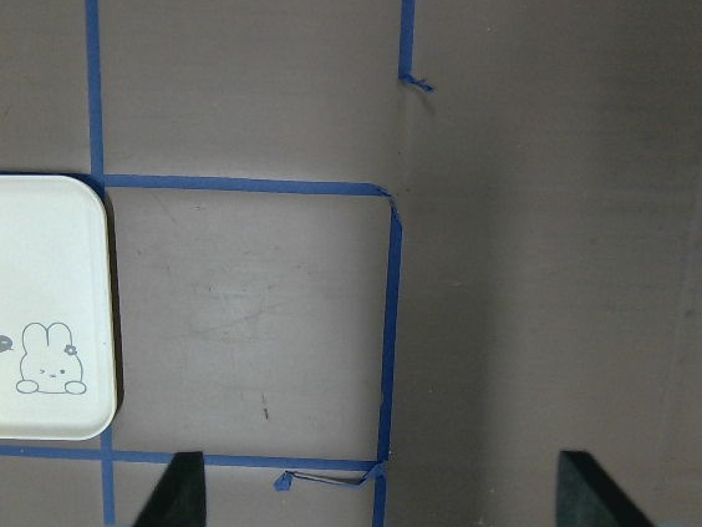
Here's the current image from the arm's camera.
estimated depth of the point at (286, 406): 495 mm
distance camera to the point at (654, 338): 485 mm
direct distance the point at (583, 112)–the point at (594, 404): 243 mm
camera range to the point at (405, 430): 499 mm
the point at (594, 404) camera range: 496 mm
the point at (554, 289) depth from viewpoint: 476 mm
